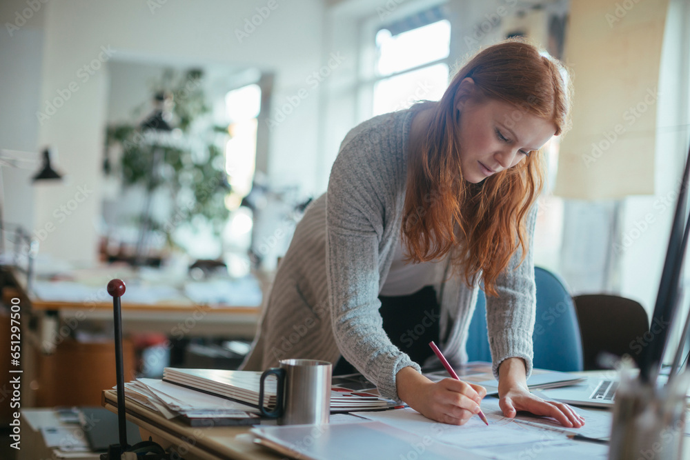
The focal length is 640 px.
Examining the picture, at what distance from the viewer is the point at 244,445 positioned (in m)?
0.76

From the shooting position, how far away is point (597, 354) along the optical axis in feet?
6.49

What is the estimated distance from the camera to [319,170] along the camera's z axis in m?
5.93

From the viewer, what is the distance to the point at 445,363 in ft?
3.28

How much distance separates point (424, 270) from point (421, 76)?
4.11 meters

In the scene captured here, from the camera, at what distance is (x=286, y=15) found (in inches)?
223

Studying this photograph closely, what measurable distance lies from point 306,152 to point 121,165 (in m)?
1.95

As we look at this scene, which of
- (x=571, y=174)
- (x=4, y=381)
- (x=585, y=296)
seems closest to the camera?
(x=585, y=296)

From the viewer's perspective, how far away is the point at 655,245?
319 cm

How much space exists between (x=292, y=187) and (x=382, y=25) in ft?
8.87

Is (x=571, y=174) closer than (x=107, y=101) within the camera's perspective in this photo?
Yes

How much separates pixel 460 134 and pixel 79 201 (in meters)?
4.51

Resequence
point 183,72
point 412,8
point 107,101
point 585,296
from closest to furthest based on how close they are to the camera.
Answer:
point 585,296, point 412,8, point 183,72, point 107,101

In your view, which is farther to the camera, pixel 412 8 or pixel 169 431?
pixel 412 8

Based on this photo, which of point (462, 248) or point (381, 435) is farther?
point (462, 248)

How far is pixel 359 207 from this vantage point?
110 centimetres

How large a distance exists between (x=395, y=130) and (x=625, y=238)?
2522mm

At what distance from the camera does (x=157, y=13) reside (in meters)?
5.21

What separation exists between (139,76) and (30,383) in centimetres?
599

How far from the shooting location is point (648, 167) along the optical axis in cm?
295

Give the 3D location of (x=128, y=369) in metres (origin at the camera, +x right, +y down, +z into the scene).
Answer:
(-0.88, 0.56, 2.58)

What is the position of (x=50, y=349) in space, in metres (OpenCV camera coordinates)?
(-1.18, 0.48, 2.54)

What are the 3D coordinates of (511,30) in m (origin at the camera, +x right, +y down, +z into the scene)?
(1.00, -1.20, 3.82)
